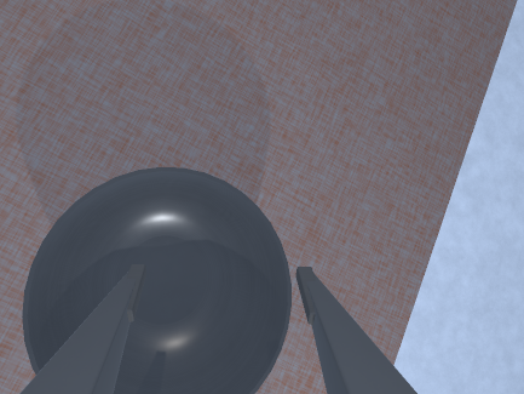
please estimate depth for point x=326, y=150
Tell me briefly.

33.4 cm from the camera.

please estimate depth for the bowl @ x=185, y=304
Tell me briefly.

27.9 cm from the camera.

please estimate depth for point x=473, y=84
Tell me briefly.

39.9 cm from the camera.

please estimate depth for point x=184, y=198
Tell me briefly.

25.8 cm from the camera.

please estimate depth for point x=170, y=122
Tell me briefly.

28.2 cm from the camera.

please estimate depth for point x=74, y=102
Tell me briefly.

25.5 cm from the camera.

